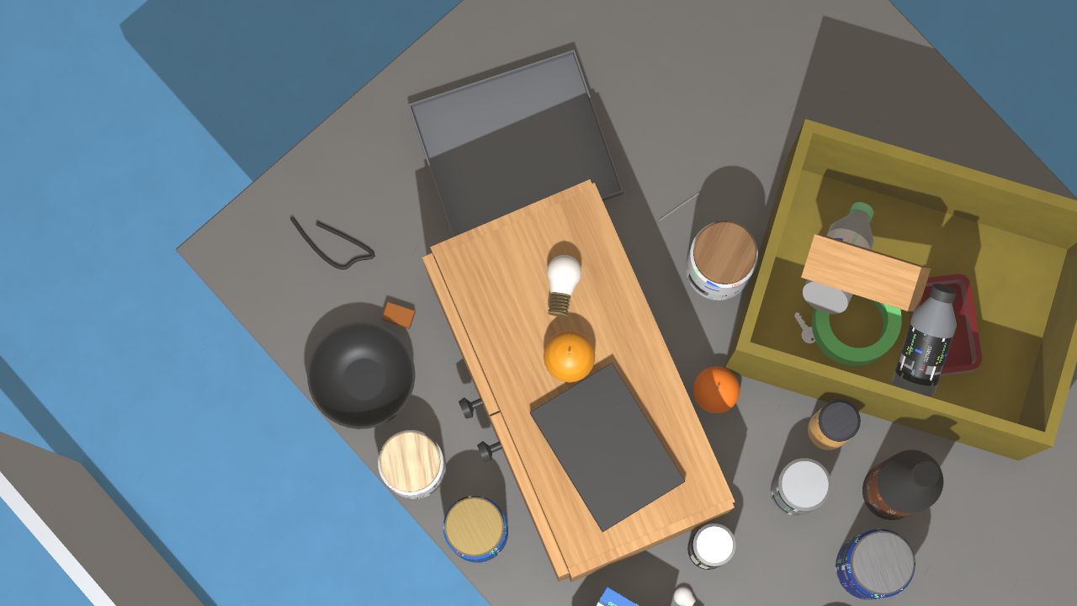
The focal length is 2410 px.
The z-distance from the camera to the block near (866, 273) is 2.9 metres.
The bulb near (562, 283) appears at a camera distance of 2.9 metres.
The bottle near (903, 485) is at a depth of 2.9 metres.
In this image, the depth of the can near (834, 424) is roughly 3.0 metres.
